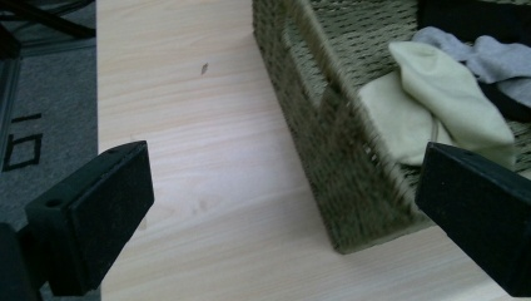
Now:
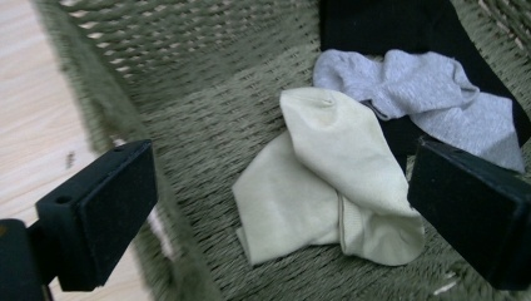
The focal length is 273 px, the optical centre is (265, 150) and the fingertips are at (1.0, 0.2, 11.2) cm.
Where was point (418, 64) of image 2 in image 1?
[508, 48]
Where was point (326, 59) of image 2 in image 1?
[425, 31]
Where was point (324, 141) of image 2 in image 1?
[426, 78]
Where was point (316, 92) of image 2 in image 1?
[420, 45]
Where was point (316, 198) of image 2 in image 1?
[412, 122]
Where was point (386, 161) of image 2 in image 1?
[479, 100]
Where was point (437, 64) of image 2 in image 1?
[526, 49]
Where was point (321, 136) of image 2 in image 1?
[424, 75]
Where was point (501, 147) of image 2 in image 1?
out of view
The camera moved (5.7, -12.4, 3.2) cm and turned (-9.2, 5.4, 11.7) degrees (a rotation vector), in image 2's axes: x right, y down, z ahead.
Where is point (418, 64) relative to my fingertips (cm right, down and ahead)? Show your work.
In image 1: (508, 48)
Lens distortion: small
Without the rotation = (508, 48) rotated by (9.2, -5.4, -11.7) degrees = (454, -42)
Disparity in y = -42 - 64 = -106 px
Pixels from centre = -42 - 150 = -192 px
Depth = (focal length * move down - pixels from centre * move ahead) / disparity = (273 * (-12.4) - (-192) * 3.2) / (-106) = (-3385.2 - (-614.4)) / (-106) = -2770.8 / (-106) = 26.1 cm
Right of the camera: about 14.8 cm
Down from the camera: about -8.4 cm
Offset = (right, down, depth) - fingertips = (14.8, -8.4, 26.1) - (1.0, 0.2, 11.2) = (13.8, -8.6, 14.9) cm
Would closing now pinch that exact spot? no
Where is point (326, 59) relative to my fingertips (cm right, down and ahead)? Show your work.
In image 1: (425, 31)
Lens distortion: small
Without the rotation = (425, 31) rotated by (9.2, -5.4, -11.7) degrees = (373, -48)
Disparity in y = -48 - 59 = -107 px
Pixels from centre = -48 - 150 = -198 px
Depth = (focal length * move down - pixels from centre * move ahead) / disparity = (273 * (-12.4) - (-198) * 3.2) / (-107) = (-3385.2 - (-633.6)) / (-107) = -2751.6 / (-107) = 25.7 cm
Right of the camera = (x - centre x) * depth / focal length = (326 - 265) * 25.7 / 273 = 5.7 cm
Down from the camera = (y - centre y) * depth / focal length = (59 - 150) * 25.7 / 273 = -8.6 cm
Offset = (right, down, depth) - fingertips = (5.7, -8.6, 25.7) - (1.0, 0.2, 11.2) = (4.7, -8.8, 14.5) cm
Would closing now pinch that exact spot? no
